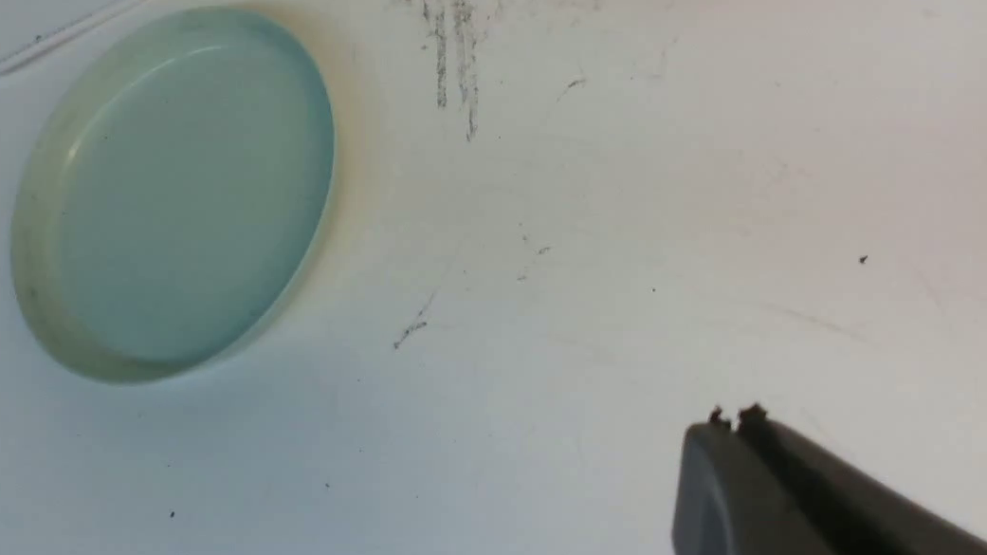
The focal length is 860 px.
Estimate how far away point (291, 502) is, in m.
0.346
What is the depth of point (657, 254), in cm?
31.0
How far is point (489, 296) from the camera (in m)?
0.334
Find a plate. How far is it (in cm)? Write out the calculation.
Position in the image: (182, 197)
Edge pixels: (107, 382), (240, 9)
Apparent span = sqrt((240 - 107)^2 + (382 - 9)^2) = 396 px
Actual span: about 18.6 cm
Depth = focal length * actual span / apparent span = 860 * 18.6 / 396 = 40.4 cm
